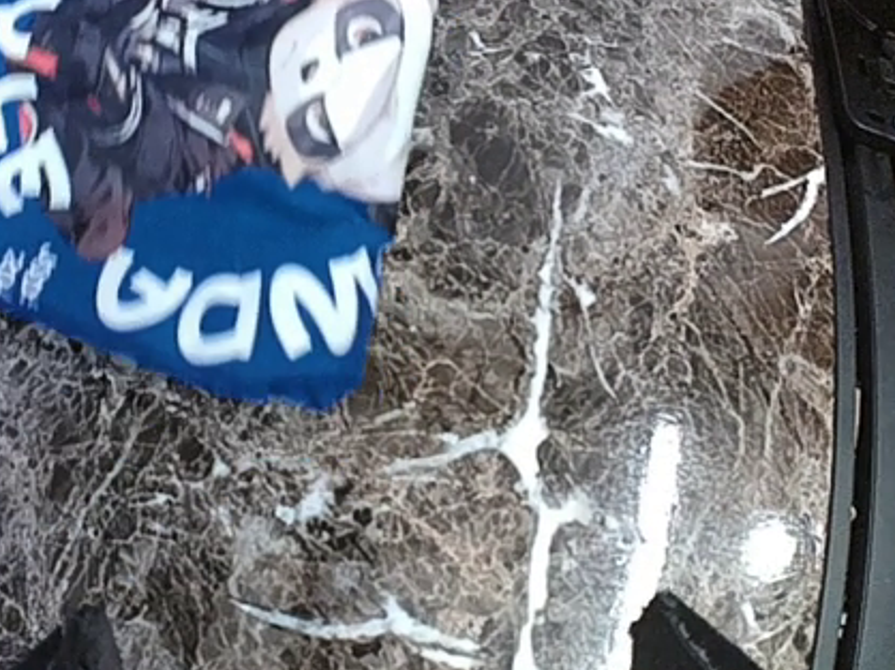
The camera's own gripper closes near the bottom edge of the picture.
To center the gripper on the blue cloth at (133, 146), go left or right?
[A] right
[B] left
Answer: [B] left
To point directly at the blue cloth at (133, 146), which way does the arm need to shift in the wrist camera view, upward or downward?
[A] up
[B] down
Answer: [A] up
Forward distance along the gripper's pointing direction, fingertips to the blue cloth at (133, 146)?
[A] 10.0 cm
[B] 5.8 cm
[C] 17.3 cm
[D] 3.4 cm
Answer: [C] 17.3 cm
